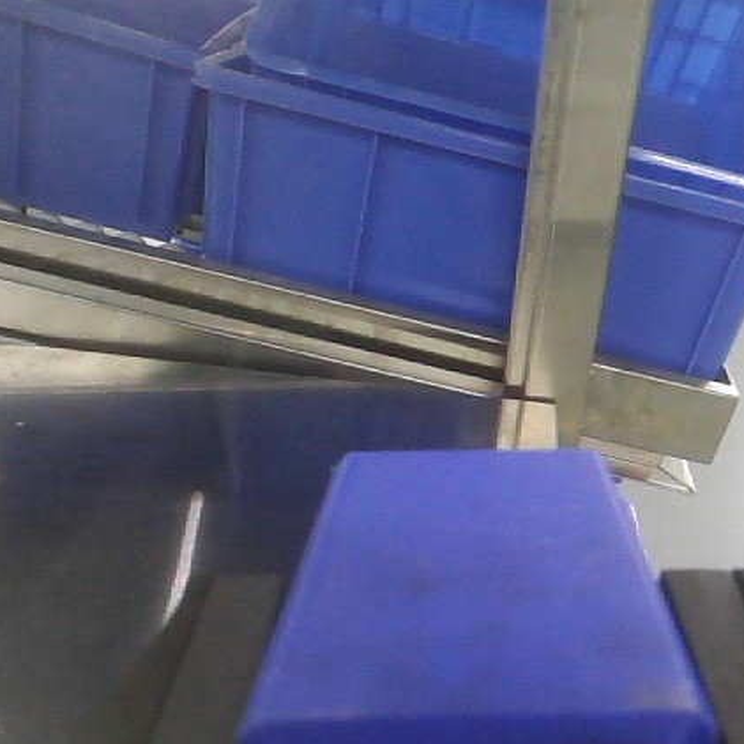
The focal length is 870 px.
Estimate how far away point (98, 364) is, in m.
0.655
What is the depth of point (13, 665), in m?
0.388
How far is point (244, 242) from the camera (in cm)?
70.5
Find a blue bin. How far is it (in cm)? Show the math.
Location: (479, 679)
Edge pixels: (269, 648), (686, 648)
Span in pixels = 686 - 269 = 417 px
Physical span ≈ 4.0 cm
Distance from the camera = focal length × physical span / span in pixels = 870 × 4.0 / 417 = 8.3 cm
